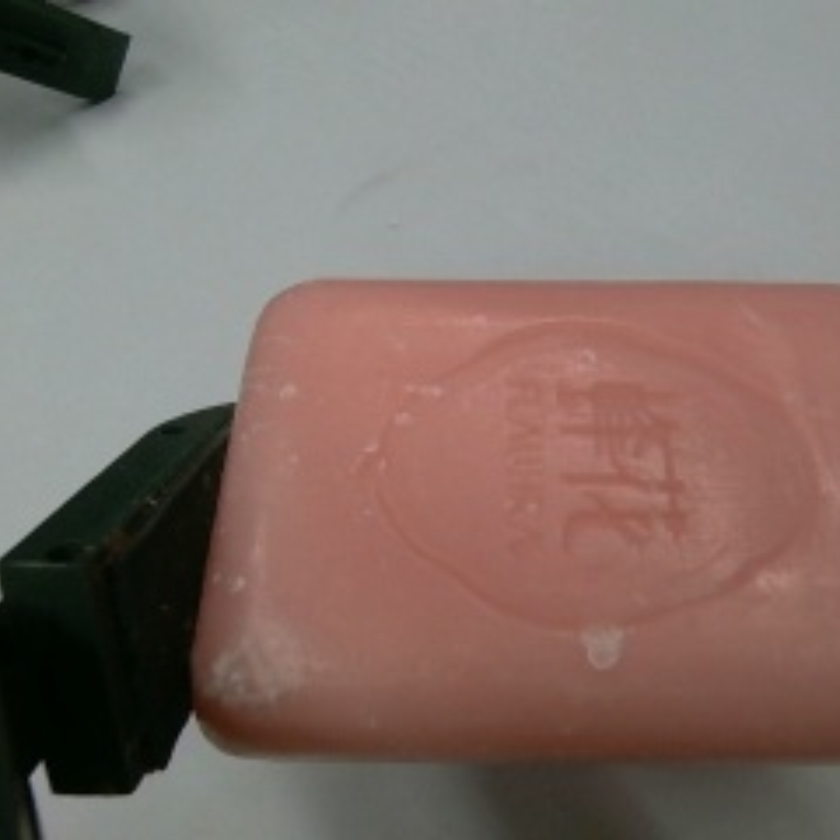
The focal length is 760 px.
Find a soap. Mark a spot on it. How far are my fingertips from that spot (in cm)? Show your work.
Where the fingertips would meet: pixel (559, 463), depth ≈ 11.2 cm
Soap: pixel (589, 547), depth ≈ 7.2 cm
Forward = object depth - fingertip depth = 7.2 - 11.2 = -4.0 cm
Right of the fingertips ≈ 0.0 cm
Down from the fingertips ≈ 0.6 cm
Distance = √(forward² + right² + down²) = √((-4.0)² + 0.0² + 0.6²) = 4.0 cm
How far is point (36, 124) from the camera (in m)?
0.247
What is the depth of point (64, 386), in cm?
18.2
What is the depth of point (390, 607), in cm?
6.9
